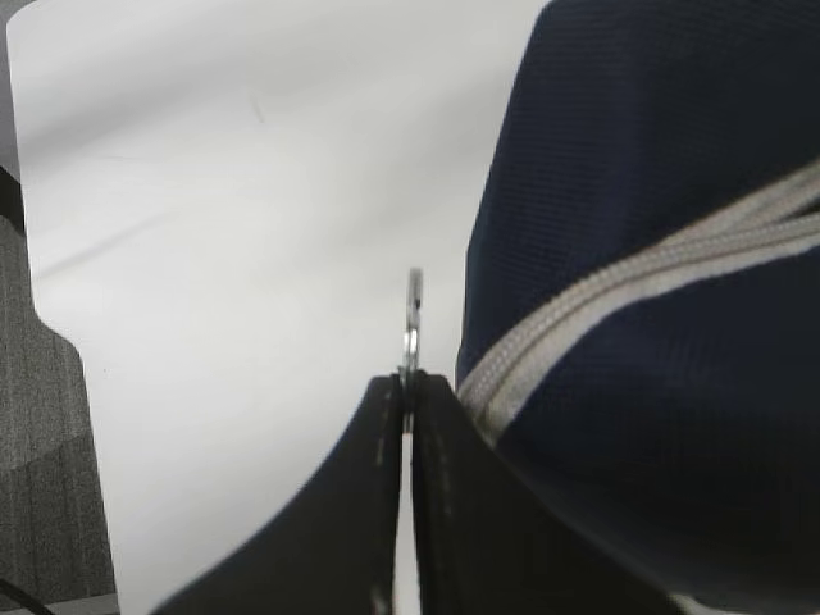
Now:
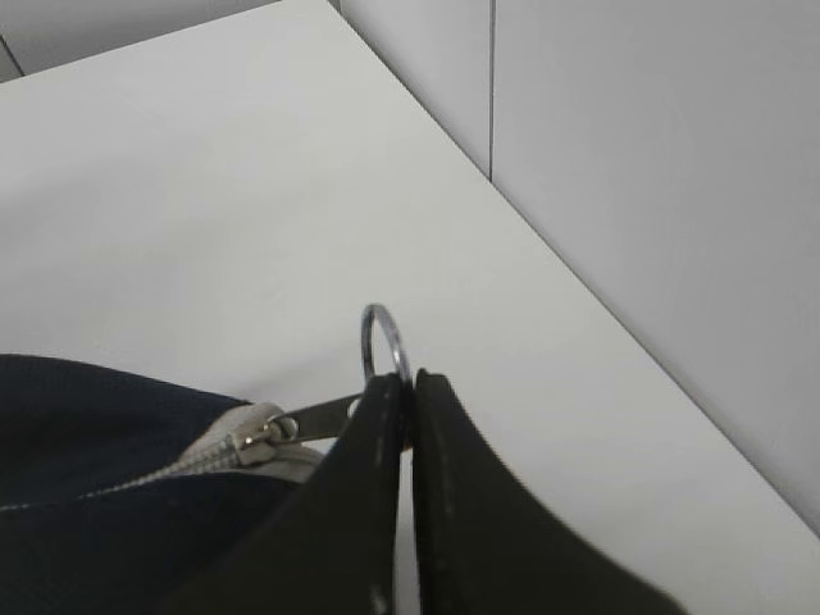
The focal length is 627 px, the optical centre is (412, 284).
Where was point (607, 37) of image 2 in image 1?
out of view
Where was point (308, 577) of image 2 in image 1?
on the gripper
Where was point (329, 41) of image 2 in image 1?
out of view
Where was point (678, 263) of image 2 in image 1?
out of view
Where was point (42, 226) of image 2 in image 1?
[372, 28]
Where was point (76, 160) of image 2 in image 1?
out of view
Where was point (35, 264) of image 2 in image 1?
[386, 61]
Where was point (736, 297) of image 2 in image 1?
out of view
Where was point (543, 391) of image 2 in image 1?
out of view
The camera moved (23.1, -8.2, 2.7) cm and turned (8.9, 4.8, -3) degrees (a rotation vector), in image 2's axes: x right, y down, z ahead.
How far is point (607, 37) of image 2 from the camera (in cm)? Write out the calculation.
Match in image 1: out of view, so can't triangulate
Depth ~ 31.6 cm
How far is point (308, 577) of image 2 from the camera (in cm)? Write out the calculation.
Match in image 1: it moves with the camera, so can't triangulate
Depth ~ 6.1 cm
